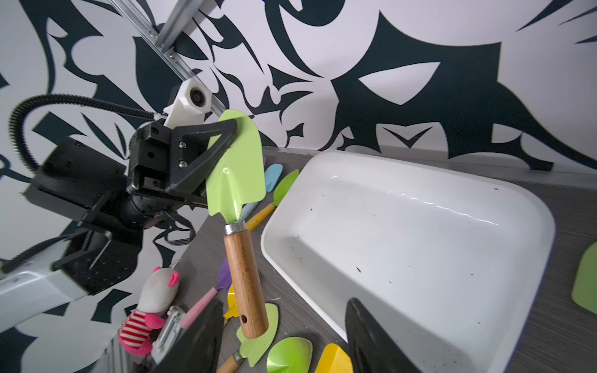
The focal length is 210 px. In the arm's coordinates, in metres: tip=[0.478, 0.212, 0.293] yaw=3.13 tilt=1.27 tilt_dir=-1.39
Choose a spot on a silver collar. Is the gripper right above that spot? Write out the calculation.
Silver collar: pixel (235, 229)
Going straight down, the gripper lands at: (402, 366)
Error right in the image ≈ -0.060 m
Error up in the image ≈ 0.065 m
Image right, in the arm's axes = (cos(yaw), sin(yaw)) = (cos(3.13), sin(3.13)) = (-1.000, 0.012)
Image up, in the arm's axes = (-sin(yaw), cos(yaw)) = (-0.012, -1.000)
Move = error right · image right + error up · image up = -0.060 · (-1.000, 0.012) + 0.065 · (-0.012, -1.000) = (0.059, -0.066) m
Target = tip + move = (0.478, 0.212) + (0.059, -0.066) = (0.537, 0.146) m
Distance to move = √(0.059² + (-0.066)²) = 0.089 m
Lined up (within 0.02 m)? 0.089 ≥ 0.02, so no
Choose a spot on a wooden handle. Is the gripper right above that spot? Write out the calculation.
Wooden handle: pixel (245, 283)
Going straight down, the gripper lands at: (402, 366)
Error right in the image ≈ -0.060 m
Error up in the image ≈ 0.031 m
Image right, in the arm's axes = (cos(yaw), sin(yaw)) = (cos(3.13), sin(3.13)) = (-1.000, 0.012)
Image up, in the arm's axes = (-sin(yaw), cos(yaw)) = (-0.012, -1.000)
Move = error right · image right + error up · image up = -0.060 · (-1.000, 0.012) + 0.031 · (-0.012, -1.000) = (0.060, -0.032) m
Target = tip + move = (0.478, 0.212) + (0.060, -0.032) = (0.538, 0.180) m
Distance to move = √(0.060² + (-0.032)²) = 0.068 m
Lined up (within 0.02 m)? 0.068 ≥ 0.02, so no
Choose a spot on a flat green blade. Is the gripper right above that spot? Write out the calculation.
Flat green blade: pixel (238, 161)
Going straight down, the gripper lands at: (402, 366)
Error right in the image ≈ -0.044 m
Error up in the image ≈ 0.109 m
Image right, in the arm's axes = (cos(yaw), sin(yaw)) = (cos(3.13), sin(3.13)) = (-1.000, 0.012)
Image up, in the arm's axes = (-sin(yaw), cos(yaw)) = (-0.012, -1.000)
Move = error right · image right + error up · image up = -0.044 · (-1.000, 0.012) + 0.109 · (-0.012, -1.000) = (0.043, -0.110) m
Target = tip + move = (0.478, 0.212) + (0.043, -0.110) = (0.521, 0.102) m
Distance to move = √(0.043² + (-0.110)²) = 0.118 m
Lined up (within 0.02 m)? 0.118 ≥ 0.02, so no
